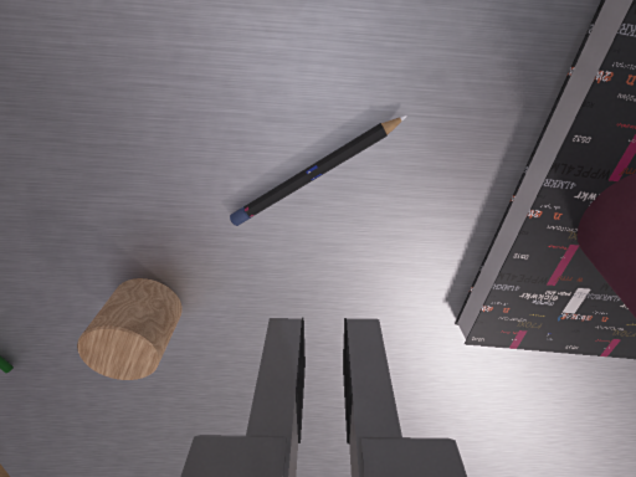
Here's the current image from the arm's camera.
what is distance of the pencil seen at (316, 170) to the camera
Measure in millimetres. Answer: 205
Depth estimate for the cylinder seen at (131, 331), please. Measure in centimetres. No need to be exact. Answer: 21
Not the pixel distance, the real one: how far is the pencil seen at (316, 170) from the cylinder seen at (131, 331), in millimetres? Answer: 150
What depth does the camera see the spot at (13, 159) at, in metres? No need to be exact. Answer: 0.21
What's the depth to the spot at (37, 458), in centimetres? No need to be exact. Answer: 38
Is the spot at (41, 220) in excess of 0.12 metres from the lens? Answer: Yes
